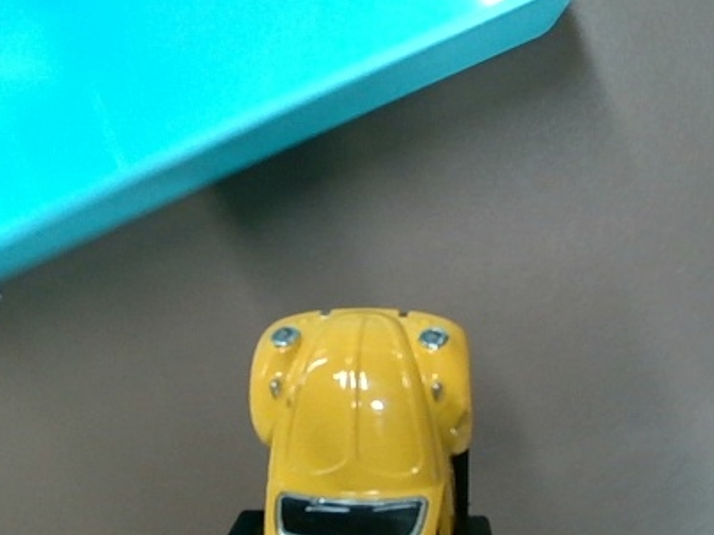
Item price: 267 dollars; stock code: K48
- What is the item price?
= The item price is 267 dollars.
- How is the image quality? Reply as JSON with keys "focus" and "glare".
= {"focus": "slightly soft", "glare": "small bright reflections on shiny surfaces"}
- If I drew a straight line from pixel (567, 140) to the yellow beetle car @ (358, 496), how long would it be, in mm? Digits only.
= 190
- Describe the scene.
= A shiny yellow toy car sits at the bottom of the view, partly cut off, on a plain grey-brown surface. A bright turquoise object with a straight edge fills the upper left and casts a shadow on the surface.
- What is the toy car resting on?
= A grey-brown surface
